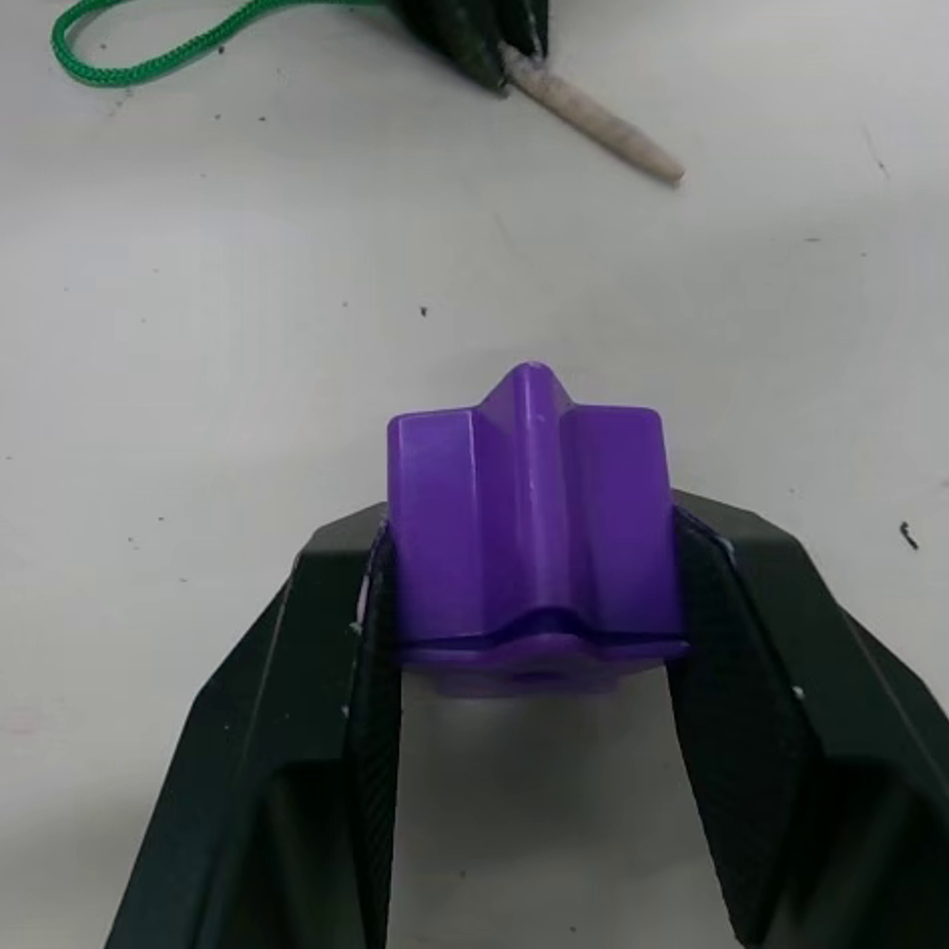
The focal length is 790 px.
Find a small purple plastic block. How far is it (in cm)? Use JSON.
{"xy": [526, 498], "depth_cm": 7.9}
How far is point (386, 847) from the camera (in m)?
0.07
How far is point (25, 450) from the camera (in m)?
0.12
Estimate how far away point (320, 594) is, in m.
0.07
